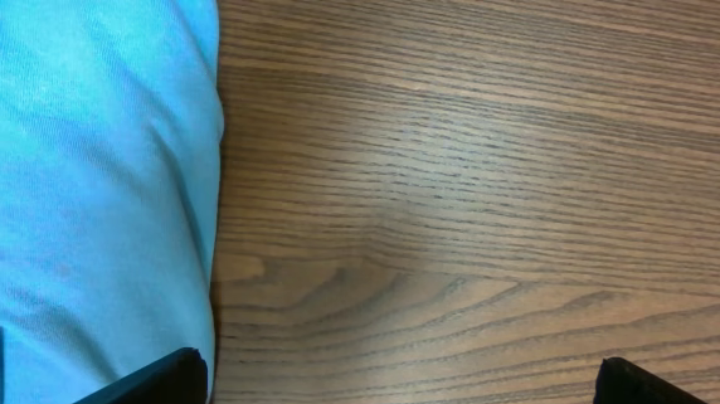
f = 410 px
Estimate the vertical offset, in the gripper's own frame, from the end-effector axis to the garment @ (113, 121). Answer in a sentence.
Go 1.5 in up.
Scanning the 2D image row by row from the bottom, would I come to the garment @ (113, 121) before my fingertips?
No.
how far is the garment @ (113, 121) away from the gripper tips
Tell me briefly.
My estimate: 6.3 in.
